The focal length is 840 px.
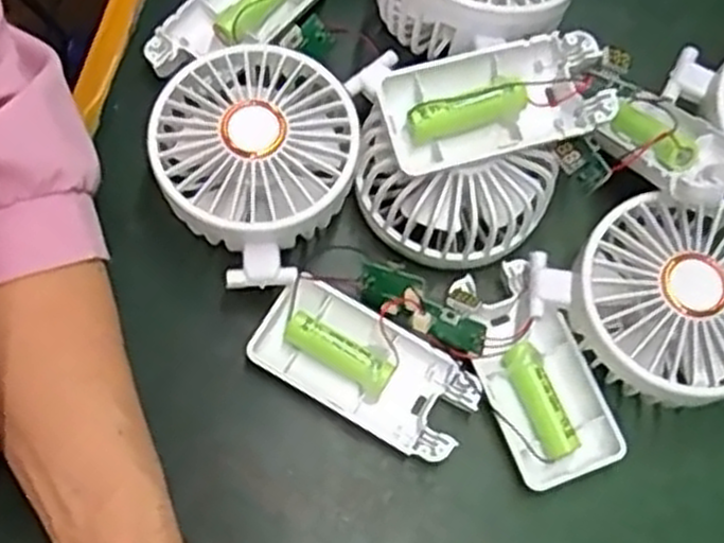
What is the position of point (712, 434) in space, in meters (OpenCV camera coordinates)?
(0.150, 0.070, 0.360)

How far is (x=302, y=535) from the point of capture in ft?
1.108

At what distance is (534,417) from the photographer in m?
0.353

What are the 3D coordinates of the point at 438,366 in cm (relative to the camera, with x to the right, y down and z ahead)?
(3.2, 4.1, 35.9)

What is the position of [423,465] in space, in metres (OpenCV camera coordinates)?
(0.026, 0.082, 0.353)

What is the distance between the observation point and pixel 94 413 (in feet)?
0.971

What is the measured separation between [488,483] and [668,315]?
10.1cm

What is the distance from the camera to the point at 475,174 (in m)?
0.351

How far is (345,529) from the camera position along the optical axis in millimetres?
340

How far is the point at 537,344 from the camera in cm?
36.5

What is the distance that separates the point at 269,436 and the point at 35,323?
0.349 feet

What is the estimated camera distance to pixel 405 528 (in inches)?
13.46

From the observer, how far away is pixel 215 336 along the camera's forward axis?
0.371 metres

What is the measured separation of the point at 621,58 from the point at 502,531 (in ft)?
0.681

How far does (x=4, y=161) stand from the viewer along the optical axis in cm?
30.5
